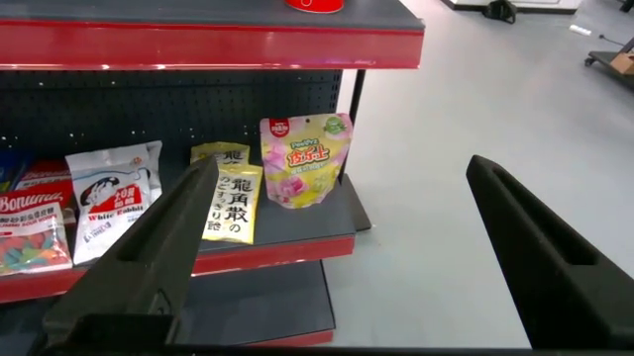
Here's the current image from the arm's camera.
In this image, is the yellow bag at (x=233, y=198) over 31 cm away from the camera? yep
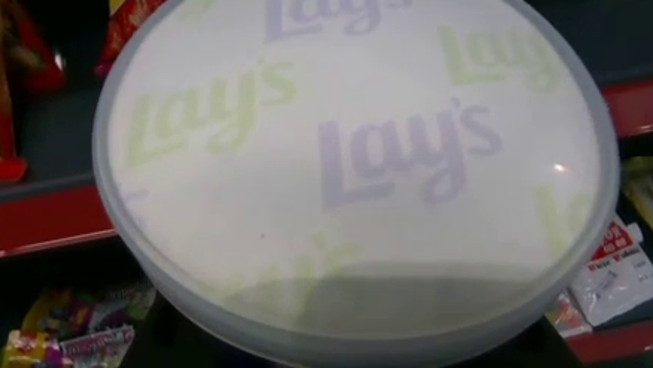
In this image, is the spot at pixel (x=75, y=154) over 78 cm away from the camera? nope
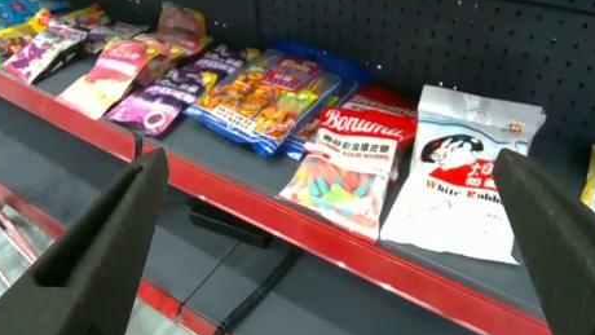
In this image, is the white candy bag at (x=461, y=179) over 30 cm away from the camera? yep
